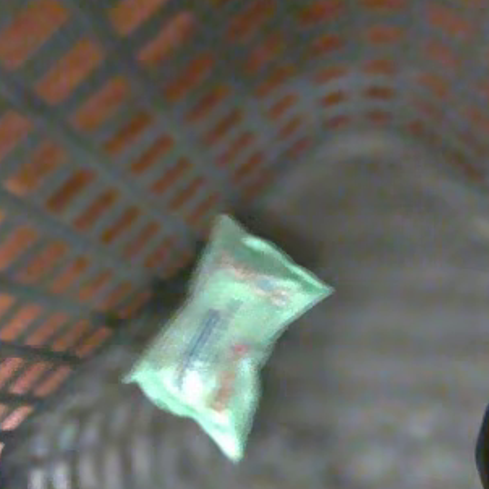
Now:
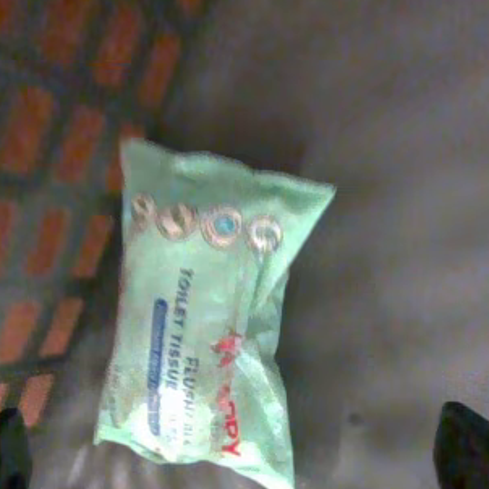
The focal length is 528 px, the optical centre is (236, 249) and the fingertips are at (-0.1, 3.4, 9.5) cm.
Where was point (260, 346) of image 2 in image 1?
[256, 359]
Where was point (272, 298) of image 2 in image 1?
[273, 335]
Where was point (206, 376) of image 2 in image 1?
[221, 362]
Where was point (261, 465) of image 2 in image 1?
[229, 427]
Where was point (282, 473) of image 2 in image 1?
[238, 437]
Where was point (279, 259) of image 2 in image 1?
[286, 315]
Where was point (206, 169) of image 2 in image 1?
[263, 248]
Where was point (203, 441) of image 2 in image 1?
[203, 399]
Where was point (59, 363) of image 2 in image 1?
[119, 325]
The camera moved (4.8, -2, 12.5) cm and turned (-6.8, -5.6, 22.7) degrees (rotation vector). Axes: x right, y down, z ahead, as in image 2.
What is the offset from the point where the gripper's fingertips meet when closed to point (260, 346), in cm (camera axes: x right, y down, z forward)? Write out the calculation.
Match in image 1: (256, 359)
Lens distortion: small
Corrected for the turn = (256, 359) rotated by (6.8, 5.6, -22.7) degrees = (335, 271)
Parallax in x = 335 - 260 = 75 px
Pixels from centre = 335 - 236 = 99 px
Depth = (focal length * move right - pixels from centre * move ahead) / parallax = (528 * 4.8 - 99 * 12.5) / 75 = (2534.4 - 1237.5) / 75 = 1296.9 / 75 = 17.3 cm
Right of the camera = (x - centre x) * depth / focal length = (260 - 236) * 17.3 / 528 = 0.8 cm
Down from the camera = (y - centre y) * depth / focal length = (346 - 249) * 17.3 / 528 = 3.2 cm
Offset = (right, down, depth) - fingertips = (0.8, 3.2, 17.3) - (-0.1, 3.4, 9.5) = (0.9, -0.2, 7.8) cm
Would closing now pinch that exact spot? no
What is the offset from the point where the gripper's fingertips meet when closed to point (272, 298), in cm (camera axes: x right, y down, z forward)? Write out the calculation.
Match in image 1: (273, 335)
Lens distortion: small
Corrected for the turn = (273, 335) rotated by (6.8, 5.6, -22.7) degrees = (342, 243)
Parallax in x = 342 - 272 = 70 px
Pixels from centre = 342 - 236 = 106 px
Depth = (focal length * move right - pixels from centre * move ahead) / parallax = (528 * 4.8 - 106 * 12.5) / 70 = (2534.4 - 1325) / 70 = 1209.4 / 70 = 17.3 cm
Right of the camera = (x - centre x) * depth / focal length = (272 - 236) * 17.3 / 528 = 1.2 cm
Down from the camera = (y - centre y) * depth / focal length = (298 - 249) * 17.3 / 528 = 1.6 cm
Offset = (right, down, depth) - fingertips = (1.2, 1.6, 17.3) - (-0.1, 3.4, 9.5) = (1.3, -1.8, 7.8) cm
Would closing now pinch that exact spot? no
